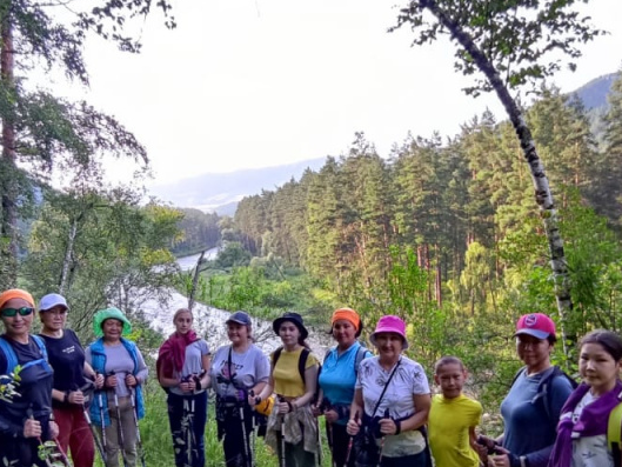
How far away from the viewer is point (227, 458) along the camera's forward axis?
5.40 metres

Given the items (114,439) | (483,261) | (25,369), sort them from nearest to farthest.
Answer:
(25,369), (114,439), (483,261)

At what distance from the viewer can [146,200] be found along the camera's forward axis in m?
11.9

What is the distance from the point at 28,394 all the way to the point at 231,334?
2016mm

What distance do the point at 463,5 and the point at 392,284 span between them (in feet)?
12.8

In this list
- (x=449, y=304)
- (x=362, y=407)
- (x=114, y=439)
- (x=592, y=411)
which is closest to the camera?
(x=592, y=411)

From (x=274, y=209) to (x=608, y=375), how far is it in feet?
204

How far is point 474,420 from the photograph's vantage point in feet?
12.0

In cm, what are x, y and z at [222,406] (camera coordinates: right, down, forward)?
(-88, 176, 520)

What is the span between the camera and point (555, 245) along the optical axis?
5208 mm

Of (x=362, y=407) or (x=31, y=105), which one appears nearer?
(x=362, y=407)

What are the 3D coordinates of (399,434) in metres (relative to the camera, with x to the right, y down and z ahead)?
(0.68, 1.56, 3.93)

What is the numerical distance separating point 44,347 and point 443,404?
2.93 meters

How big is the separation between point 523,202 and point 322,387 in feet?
72.9

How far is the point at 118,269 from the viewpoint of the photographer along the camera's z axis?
11.3 m

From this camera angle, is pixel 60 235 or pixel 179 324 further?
pixel 60 235

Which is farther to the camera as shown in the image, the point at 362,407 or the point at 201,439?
the point at 201,439

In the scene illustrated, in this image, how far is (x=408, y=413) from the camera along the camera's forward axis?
388 centimetres

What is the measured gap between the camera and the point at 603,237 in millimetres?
5453

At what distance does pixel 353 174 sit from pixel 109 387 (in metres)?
33.2

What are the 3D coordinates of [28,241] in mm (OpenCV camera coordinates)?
(-6596, 257, 12602)

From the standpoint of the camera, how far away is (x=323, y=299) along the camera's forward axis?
2270cm

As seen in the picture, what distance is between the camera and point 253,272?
13.9 metres
